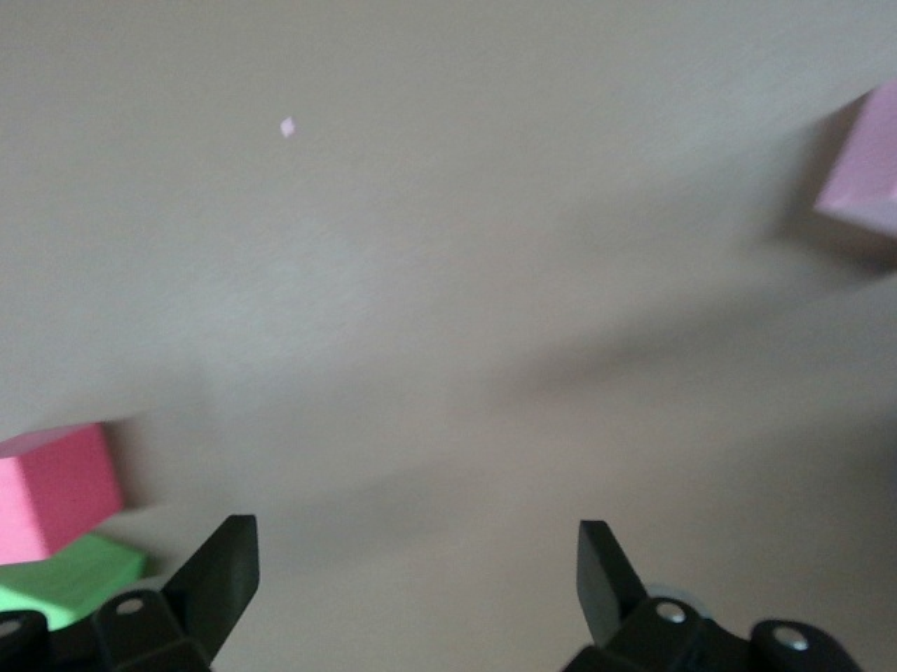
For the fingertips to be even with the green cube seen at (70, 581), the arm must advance 14.9 centimetres.
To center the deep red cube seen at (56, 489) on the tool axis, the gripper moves 21.8 centimetres left and 3.5 centimetres down.
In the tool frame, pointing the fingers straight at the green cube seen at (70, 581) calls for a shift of 21.8 centimetres left and 9.5 centimetres down.
